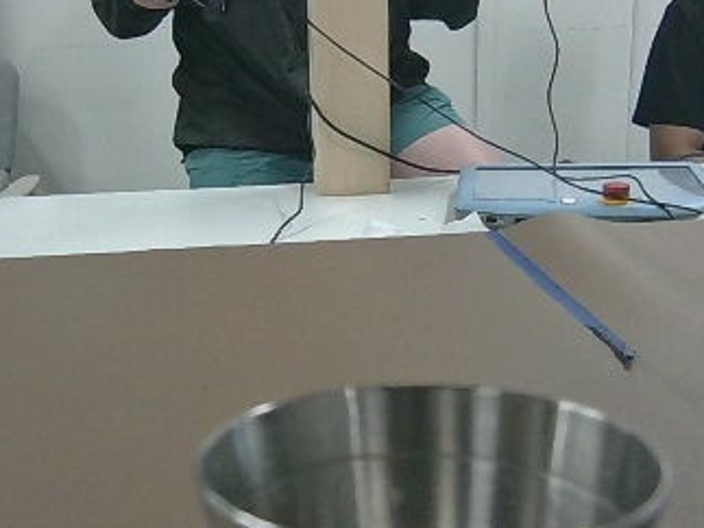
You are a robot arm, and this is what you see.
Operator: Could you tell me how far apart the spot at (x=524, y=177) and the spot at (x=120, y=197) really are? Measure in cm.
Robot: 52.5cm
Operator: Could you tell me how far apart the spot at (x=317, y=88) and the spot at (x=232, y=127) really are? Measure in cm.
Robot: 37.4cm
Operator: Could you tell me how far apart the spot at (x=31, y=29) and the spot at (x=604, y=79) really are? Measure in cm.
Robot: 147.0cm
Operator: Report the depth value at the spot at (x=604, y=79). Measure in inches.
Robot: 106.4in
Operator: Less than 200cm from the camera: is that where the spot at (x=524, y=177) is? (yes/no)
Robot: yes
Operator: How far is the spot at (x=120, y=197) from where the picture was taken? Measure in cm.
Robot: 133.5cm
